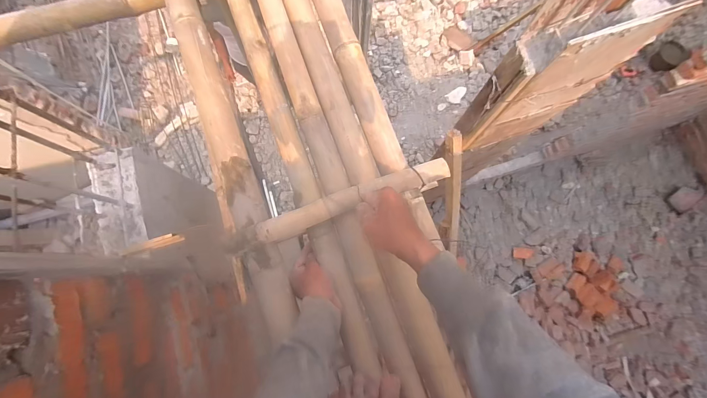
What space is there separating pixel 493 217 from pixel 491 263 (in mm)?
358

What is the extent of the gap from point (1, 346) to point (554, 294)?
2.737 meters

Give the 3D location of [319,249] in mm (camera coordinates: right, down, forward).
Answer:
(-61, 91, 564)

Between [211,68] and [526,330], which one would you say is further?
[211,68]

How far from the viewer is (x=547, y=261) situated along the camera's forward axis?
236.3 centimetres

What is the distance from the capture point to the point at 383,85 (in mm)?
2672

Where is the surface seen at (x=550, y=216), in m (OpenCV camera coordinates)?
(1.563, 0.137, 2.490)

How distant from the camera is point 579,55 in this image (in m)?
0.689

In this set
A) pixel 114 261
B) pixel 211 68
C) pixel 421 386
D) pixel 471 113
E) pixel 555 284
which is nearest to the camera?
pixel 114 261

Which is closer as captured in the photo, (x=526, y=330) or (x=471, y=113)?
(x=526, y=330)

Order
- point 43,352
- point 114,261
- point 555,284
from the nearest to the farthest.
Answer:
point 43,352 → point 114,261 → point 555,284

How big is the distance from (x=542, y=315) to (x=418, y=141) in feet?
5.219

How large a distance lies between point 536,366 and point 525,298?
2.350 meters

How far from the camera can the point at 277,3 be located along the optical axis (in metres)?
0.620

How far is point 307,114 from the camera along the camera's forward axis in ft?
1.937

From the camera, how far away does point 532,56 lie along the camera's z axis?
739 mm

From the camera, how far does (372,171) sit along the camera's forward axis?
590 millimetres

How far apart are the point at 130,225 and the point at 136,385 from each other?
0.937 ft

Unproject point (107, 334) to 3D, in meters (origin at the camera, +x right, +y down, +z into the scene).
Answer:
(-0.352, 0.193, 0.447)

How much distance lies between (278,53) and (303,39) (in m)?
0.068

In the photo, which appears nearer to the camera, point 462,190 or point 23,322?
point 23,322

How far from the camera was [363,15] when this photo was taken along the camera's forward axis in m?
1.783

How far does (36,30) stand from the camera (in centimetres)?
66.3
